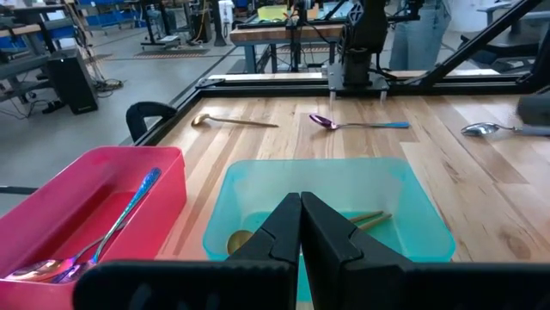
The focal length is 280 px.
(1) At what distance from the camera does the green bin at (x=404, y=207) appear? Reply in plain English.
Solution: The camera sees the green bin at (x=404, y=207) at a depth of 28.1 centimeters.
(2) At what distance from the camera does the point at (x=345, y=40) appear? Reply in plain English.
Solution: The camera sees the point at (x=345, y=40) at a depth of 57.9 centimeters.
(3) At what distance from the camera does the pink bin at (x=163, y=180) appear? Reply in plain English.
Solution: The camera sees the pink bin at (x=163, y=180) at a depth of 28.9 centimeters.
(4) At what distance from the camera does the point at (x=122, y=24) appear? Reply in plain English.
Solution: The camera sees the point at (x=122, y=24) at a depth of 588.3 centimeters.
